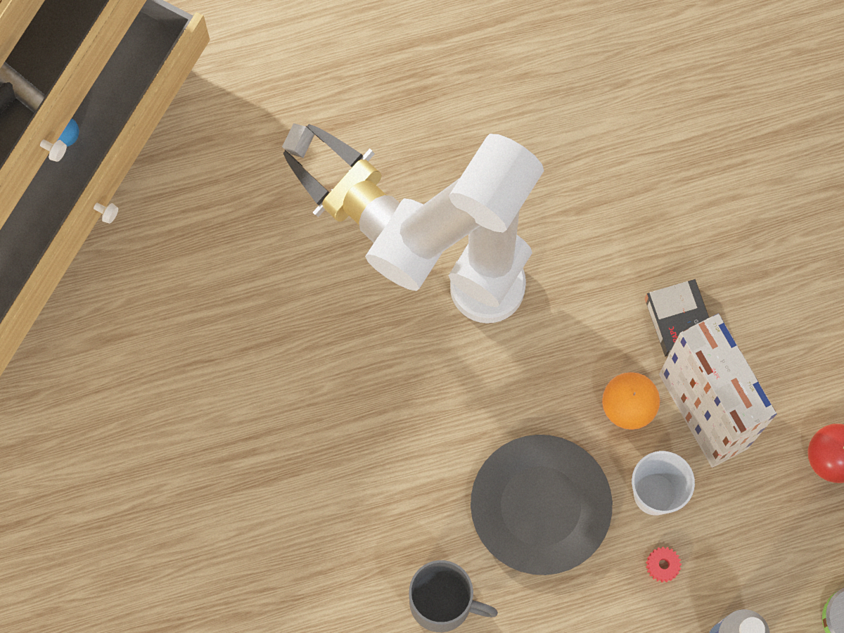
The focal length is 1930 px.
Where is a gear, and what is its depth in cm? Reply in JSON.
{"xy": [666, 557], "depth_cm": 259.2}
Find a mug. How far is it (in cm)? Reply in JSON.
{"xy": [444, 597], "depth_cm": 258.8}
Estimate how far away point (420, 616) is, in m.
2.490
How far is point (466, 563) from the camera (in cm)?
260.5
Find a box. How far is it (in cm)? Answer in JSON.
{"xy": [716, 390], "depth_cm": 243.6}
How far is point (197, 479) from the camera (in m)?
2.634
